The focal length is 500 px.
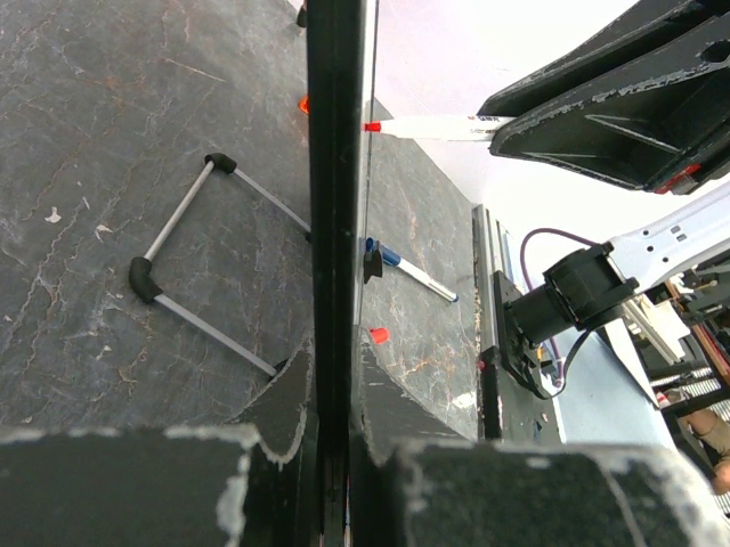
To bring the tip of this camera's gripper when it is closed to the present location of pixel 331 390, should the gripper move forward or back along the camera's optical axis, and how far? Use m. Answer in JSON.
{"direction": "back", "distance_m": 0.060}

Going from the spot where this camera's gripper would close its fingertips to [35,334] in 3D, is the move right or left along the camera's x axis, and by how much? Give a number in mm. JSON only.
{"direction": "left", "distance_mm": 133}

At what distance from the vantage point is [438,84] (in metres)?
0.775

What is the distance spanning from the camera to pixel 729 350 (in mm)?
2225

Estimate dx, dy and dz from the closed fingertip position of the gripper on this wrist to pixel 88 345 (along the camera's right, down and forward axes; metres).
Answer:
(-0.118, 0.014, 0.071)

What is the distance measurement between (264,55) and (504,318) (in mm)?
408

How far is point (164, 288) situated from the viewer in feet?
0.885

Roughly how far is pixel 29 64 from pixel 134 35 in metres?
0.116

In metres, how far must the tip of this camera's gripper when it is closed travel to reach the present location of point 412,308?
0.333

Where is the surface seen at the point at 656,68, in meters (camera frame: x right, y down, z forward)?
(0.108, -0.076, 0.187)

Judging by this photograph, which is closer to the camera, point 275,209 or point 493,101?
point 493,101

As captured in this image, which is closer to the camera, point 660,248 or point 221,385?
point 221,385

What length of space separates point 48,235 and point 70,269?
0.81 inches

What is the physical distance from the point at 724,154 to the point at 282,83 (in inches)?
17.09

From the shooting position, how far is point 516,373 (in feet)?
1.777

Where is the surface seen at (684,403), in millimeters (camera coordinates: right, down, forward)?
(1388, 569, 2193)

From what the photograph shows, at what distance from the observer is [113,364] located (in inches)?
8.81

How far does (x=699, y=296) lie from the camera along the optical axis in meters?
2.164

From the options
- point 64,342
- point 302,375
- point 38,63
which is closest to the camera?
point 302,375

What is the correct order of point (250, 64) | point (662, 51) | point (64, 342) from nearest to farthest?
point (662, 51) → point (64, 342) → point (250, 64)

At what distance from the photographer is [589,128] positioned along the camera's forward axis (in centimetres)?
20.7

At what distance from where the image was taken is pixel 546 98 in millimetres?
208

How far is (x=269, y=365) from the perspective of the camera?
297 millimetres

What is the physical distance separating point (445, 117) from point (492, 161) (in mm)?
670

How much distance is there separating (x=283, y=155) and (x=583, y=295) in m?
0.363

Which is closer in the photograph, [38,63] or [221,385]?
[221,385]

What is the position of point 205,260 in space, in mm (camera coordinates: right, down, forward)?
(-100, -8, 305)
